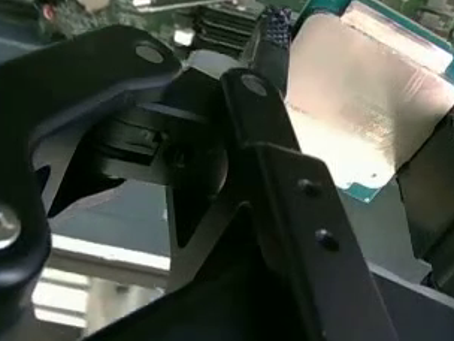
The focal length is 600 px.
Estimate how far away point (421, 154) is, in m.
0.154
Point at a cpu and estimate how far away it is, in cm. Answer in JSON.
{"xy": [360, 109], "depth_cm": 14.8}
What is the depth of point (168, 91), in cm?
10.5
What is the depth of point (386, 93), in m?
0.145
